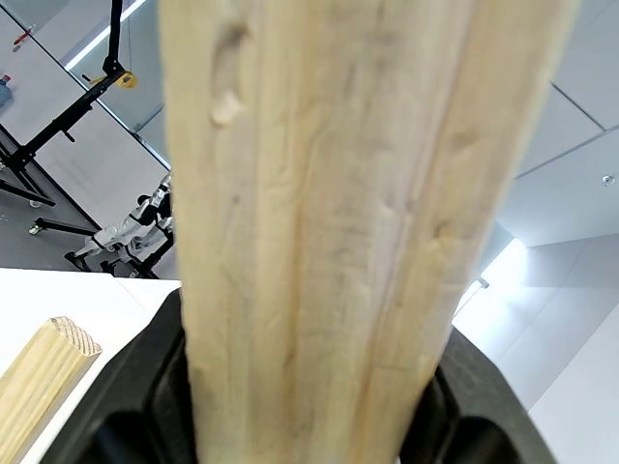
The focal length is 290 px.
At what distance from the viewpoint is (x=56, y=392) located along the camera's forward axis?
181 millimetres

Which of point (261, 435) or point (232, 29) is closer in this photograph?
point (232, 29)

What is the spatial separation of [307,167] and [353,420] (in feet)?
0.164

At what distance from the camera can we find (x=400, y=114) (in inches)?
1.62

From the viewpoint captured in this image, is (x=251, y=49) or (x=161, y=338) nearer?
(x=251, y=49)

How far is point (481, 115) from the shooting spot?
4.2 cm

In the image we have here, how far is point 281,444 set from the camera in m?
0.062

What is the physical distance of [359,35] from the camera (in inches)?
1.53

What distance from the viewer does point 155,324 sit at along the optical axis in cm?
6.5

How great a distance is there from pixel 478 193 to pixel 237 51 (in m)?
0.041

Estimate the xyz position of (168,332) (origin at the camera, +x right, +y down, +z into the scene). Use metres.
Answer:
(-0.029, 0.017, 0.062)

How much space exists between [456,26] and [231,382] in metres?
0.067

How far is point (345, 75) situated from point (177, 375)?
58mm

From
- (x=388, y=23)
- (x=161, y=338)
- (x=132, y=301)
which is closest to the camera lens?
(x=388, y=23)

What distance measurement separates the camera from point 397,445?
0.064m

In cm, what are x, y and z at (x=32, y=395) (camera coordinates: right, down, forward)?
(-17.4, 9.0, 18.2)

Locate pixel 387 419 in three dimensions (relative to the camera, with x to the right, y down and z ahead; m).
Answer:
(0.016, 0.034, 0.060)

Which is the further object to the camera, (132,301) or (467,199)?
(132,301)

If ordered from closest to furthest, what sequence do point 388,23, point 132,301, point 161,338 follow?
1. point 388,23
2. point 161,338
3. point 132,301

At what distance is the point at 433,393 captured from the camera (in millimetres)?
56

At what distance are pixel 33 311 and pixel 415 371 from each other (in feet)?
2.168

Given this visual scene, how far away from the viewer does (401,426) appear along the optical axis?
2.38 inches

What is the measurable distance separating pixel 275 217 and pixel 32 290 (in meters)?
0.702
